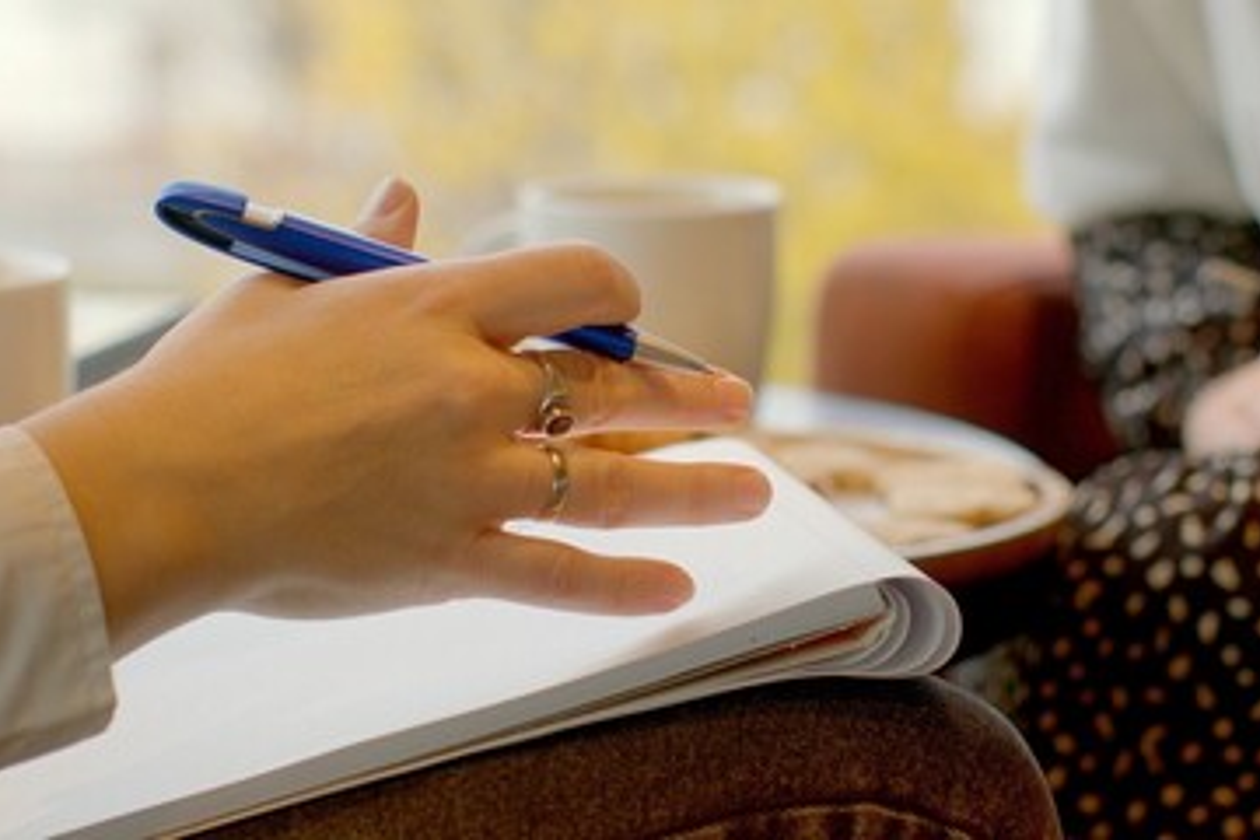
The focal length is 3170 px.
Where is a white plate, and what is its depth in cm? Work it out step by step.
Pixel: (932, 446)
Edge pixels: (764, 393), (1051, 540)
Size in the image = sqrt((1051 - 764)^2 + (540 - 393)^2) = 322 px
Actual size ≈ 12.1 cm
Depth = focal length * actual size / size in the image = 3170 * 12.1 / 322 = 119.1 cm
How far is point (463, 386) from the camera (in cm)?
82.8
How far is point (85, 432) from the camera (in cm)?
81.3
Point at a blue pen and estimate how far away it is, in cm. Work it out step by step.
Pixel: (351, 253)
Edge pixels: (162, 197), (708, 365)
Size in the image = sqrt((708 - 162)^2 + (365 - 197)^2) = 571 px
Actual size ≈ 15.3 cm
Depth = focal length * actual size / size in the image = 3170 * 15.3 / 571 = 84.9 cm
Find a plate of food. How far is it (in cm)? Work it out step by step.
Pixel: (932, 495)
Edge pixels: (747, 435), (1055, 530)
Size in the image = sqrt((1055 - 747)^2 + (530 - 435)^2) = 322 px
Actual size ≈ 11.1 cm
Depth = focal length * actual size / size in the image = 3170 * 11.1 / 322 = 109.3 cm
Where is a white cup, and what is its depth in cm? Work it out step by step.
Pixel: (673, 250)
Edge pixels: (526, 183), (771, 302)
Size in the image = sqrt((771 - 526)^2 + (302 - 183)^2) = 272 px
Actual size ≈ 9.8 cm
Depth = focal length * actual size / size in the image = 3170 * 9.8 / 272 = 114.2 cm
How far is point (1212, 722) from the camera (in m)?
1.127
